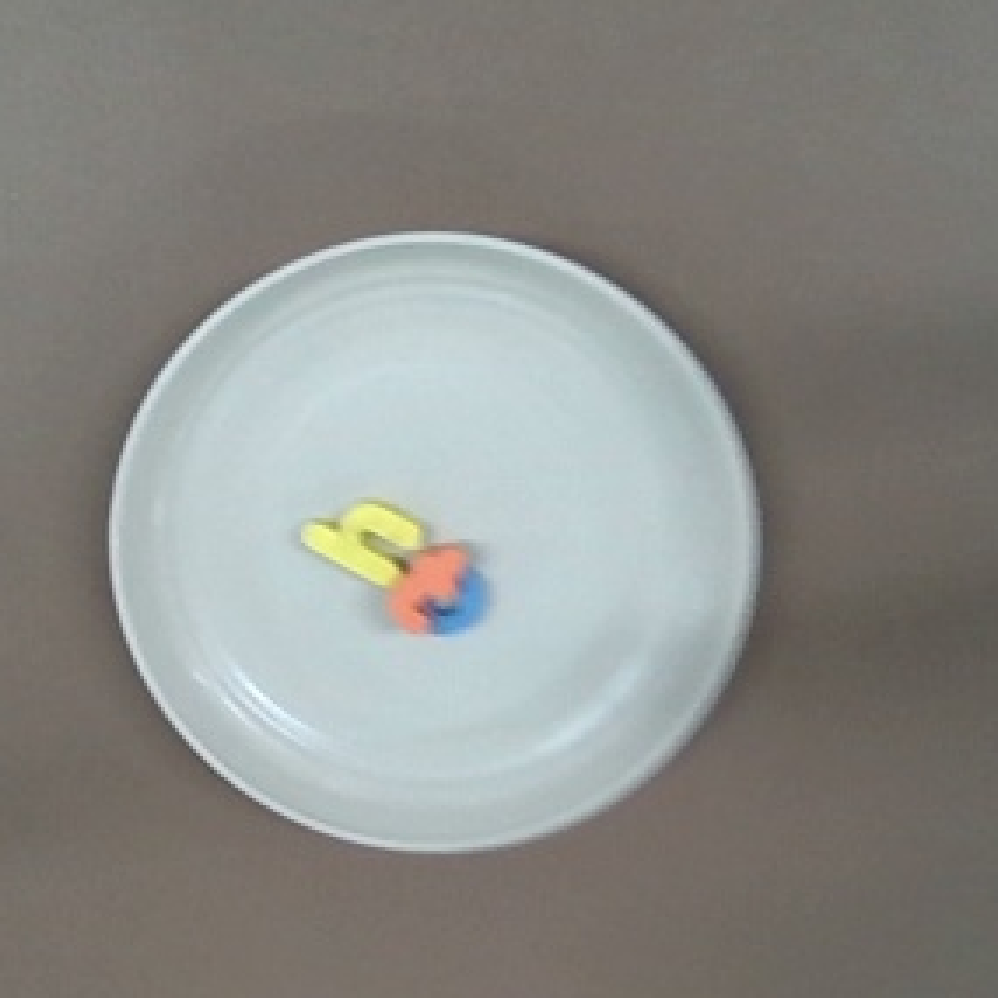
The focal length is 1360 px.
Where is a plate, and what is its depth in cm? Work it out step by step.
Location: (502, 435)
Edge pixels: (110, 542), (758, 542)
Size in pixels = 758 - 110 = 648 px
True size ≈ 19.9 cm
Distance from the camera = focal length * true size / size in pixels = 1360 * 19.9 / 648 = 41.8 cm
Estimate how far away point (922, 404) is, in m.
0.422
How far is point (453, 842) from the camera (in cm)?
45.2
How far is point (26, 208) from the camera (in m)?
0.412
